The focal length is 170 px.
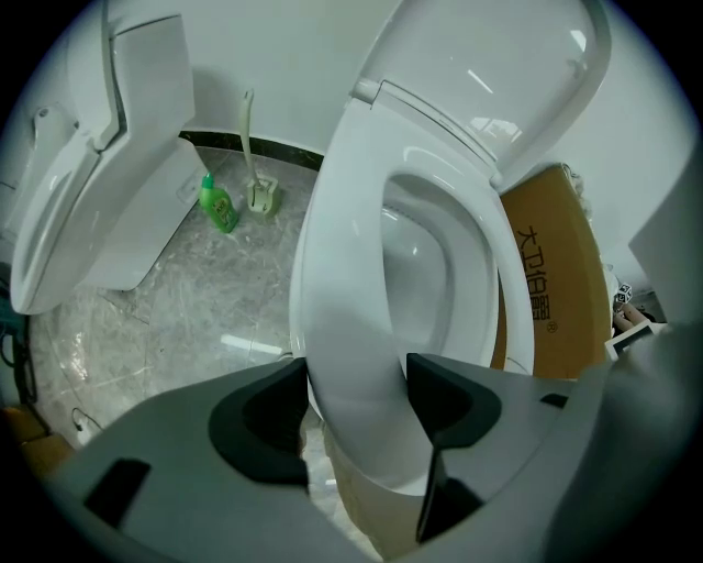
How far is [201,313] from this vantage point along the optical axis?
42.2 cm

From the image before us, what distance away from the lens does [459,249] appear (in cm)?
30.4

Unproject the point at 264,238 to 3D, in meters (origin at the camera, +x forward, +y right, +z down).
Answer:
(0.536, -0.316, -0.146)

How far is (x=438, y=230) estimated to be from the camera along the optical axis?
33.8cm

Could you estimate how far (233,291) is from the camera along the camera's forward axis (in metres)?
0.472

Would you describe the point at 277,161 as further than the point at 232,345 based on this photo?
Yes

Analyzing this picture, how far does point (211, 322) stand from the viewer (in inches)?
16.90

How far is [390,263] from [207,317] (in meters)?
0.590

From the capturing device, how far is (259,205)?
495 millimetres

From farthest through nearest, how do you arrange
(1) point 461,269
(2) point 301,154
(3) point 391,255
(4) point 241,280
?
(2) point 301,154 > (4) point 241,280 > (3) point 391,255 > (1) point 461,269

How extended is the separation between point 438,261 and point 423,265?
0.037 metres

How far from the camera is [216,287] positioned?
1.493 ft

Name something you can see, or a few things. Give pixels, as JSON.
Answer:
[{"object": "seat", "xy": [341, 286]}]

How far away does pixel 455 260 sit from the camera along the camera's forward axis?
12.53 inches

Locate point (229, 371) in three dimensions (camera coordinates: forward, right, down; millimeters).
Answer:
(418, -399, 294)

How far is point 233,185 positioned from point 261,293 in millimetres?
457

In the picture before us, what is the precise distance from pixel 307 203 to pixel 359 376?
66.4cm
